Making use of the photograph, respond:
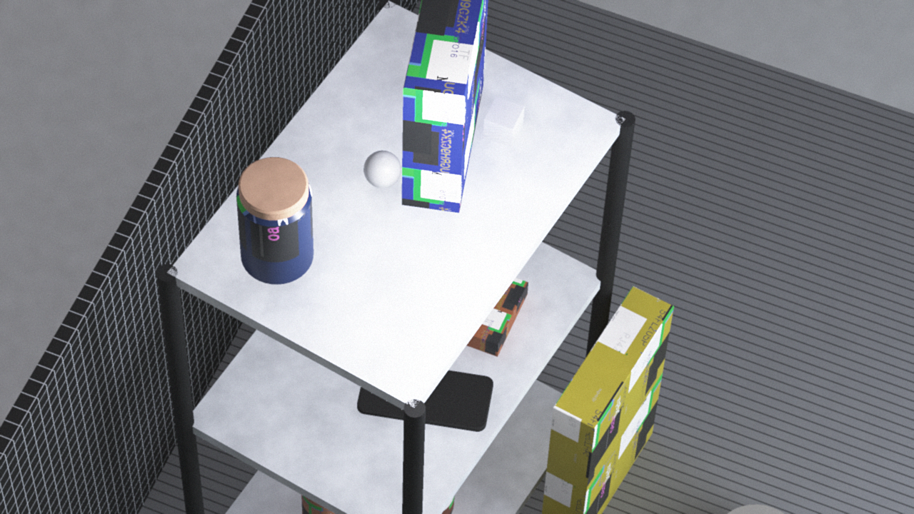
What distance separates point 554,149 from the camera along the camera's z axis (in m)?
2.899

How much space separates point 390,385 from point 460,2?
39.4cm

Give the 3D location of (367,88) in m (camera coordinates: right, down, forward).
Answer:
(-0.097, -0.183, 2.938)

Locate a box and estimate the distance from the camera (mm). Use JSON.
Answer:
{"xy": [442, 101], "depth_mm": 2692}

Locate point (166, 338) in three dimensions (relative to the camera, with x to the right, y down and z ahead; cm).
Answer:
(-31.0, 8.7, 289.4)

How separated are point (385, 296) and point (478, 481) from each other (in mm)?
637

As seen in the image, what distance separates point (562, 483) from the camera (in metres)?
3.231

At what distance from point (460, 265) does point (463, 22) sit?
0.259 meters

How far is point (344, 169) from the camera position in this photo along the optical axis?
287.8cm

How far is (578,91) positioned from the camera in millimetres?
3732

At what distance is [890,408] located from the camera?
346.5 cm

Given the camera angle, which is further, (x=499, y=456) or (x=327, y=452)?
(x=499, y=456)

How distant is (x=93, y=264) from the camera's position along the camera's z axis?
4.647m

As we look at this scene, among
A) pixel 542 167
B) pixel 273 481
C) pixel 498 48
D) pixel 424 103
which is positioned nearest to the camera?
pixel 424 103

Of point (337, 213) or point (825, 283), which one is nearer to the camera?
point (337, 213)

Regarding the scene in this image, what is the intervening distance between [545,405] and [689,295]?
0.861 ft

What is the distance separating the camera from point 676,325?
3526 mm

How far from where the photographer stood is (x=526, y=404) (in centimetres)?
343.6
